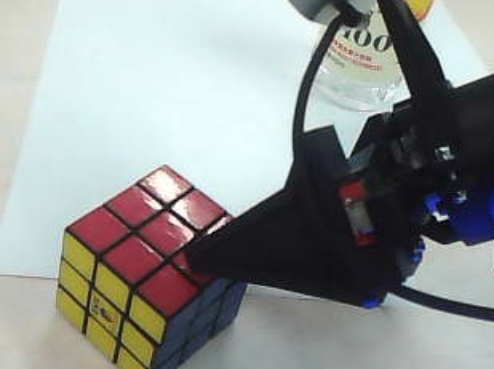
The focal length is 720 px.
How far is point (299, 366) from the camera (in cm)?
33.5
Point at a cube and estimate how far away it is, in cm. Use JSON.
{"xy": [133, 294], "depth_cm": 27.6}
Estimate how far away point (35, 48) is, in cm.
44.6
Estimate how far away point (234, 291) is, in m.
0.315
